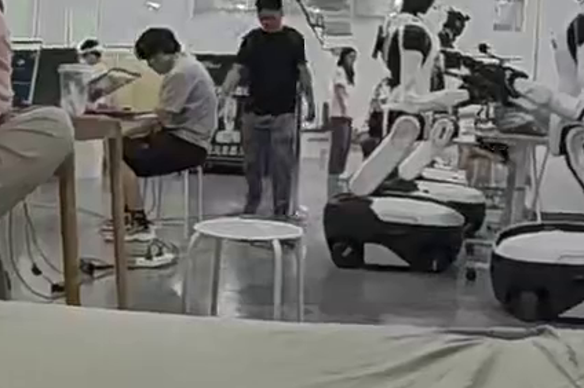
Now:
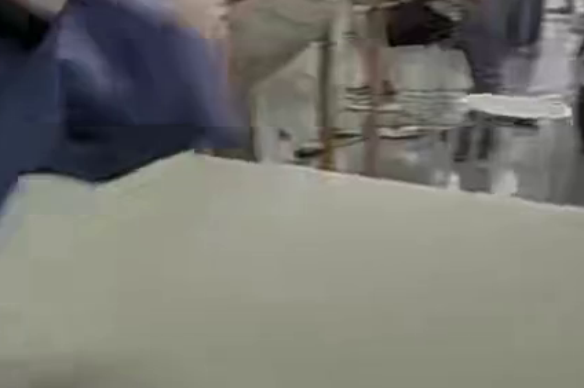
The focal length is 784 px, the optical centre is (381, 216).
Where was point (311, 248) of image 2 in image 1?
[25, 378]
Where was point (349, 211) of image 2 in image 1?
[52, 341]
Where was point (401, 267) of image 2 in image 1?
out of view
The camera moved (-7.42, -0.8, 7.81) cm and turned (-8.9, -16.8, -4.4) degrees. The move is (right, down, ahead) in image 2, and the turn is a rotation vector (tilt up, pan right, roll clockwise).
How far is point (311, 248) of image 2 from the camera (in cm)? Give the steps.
In image 1: (25, 378)
Lens distortion: too large to triangulate
Estimated depth ~ 78.7 cm
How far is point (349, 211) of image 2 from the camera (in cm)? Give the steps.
In image 1: (52, 341)
Lens distortion: too large to triangulate
Estimated depth ~ 91.7 cm
